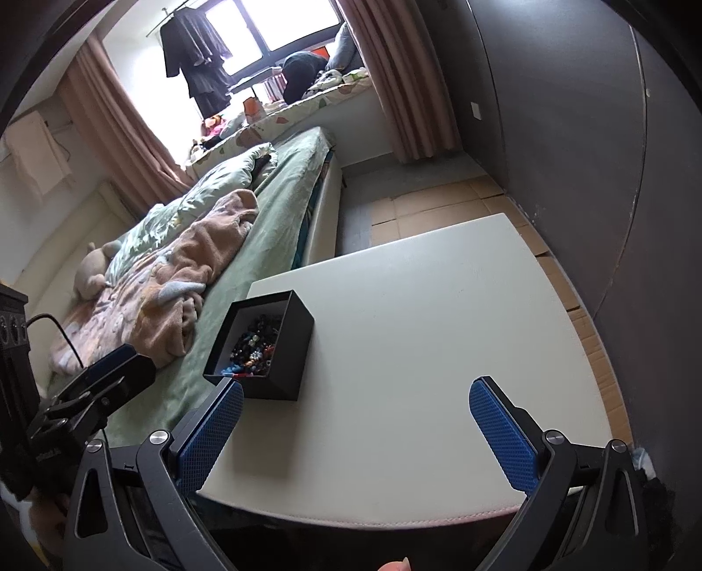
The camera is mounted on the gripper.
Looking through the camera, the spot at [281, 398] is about 0.3 meters away.
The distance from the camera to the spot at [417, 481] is 0.2 meters.
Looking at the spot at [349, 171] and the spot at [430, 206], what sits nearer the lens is the spot at [430, 206].
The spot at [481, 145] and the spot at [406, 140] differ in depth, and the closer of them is the spot at [481, 145].
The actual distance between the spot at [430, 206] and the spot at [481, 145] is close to 0.5 meters.
